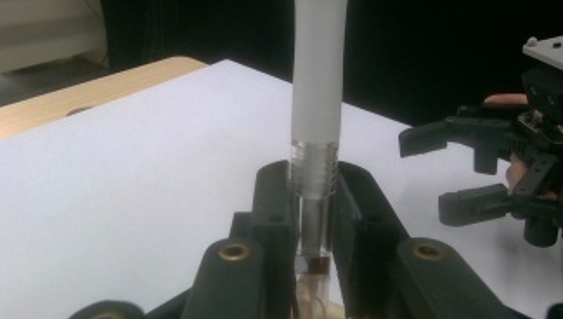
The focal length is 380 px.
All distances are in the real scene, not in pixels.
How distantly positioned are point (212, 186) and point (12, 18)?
4.576 feet

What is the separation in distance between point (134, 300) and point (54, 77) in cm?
185.0

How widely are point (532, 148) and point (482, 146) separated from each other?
0.04 meters

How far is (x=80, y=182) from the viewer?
1.059 ft

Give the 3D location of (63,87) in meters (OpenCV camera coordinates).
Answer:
(-0.994, -0.327, 1.682)

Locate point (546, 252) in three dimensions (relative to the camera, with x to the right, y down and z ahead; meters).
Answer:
(0.241, 0.084, 0.341)

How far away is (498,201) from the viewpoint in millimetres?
232

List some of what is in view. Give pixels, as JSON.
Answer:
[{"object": "pen", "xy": [319, 66]}]

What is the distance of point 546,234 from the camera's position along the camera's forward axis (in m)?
0.29

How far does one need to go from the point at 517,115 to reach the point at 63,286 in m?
0.35

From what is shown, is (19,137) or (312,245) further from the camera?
(19,137)

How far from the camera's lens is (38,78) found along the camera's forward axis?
1700 mm

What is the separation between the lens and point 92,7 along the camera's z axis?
151.2 cm

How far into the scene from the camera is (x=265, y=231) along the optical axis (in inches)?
2.97

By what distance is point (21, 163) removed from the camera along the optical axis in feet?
1.09

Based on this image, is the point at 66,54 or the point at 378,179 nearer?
the point at 378,179

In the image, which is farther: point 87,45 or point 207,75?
point 87,45

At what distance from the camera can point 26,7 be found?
1322 millimetres
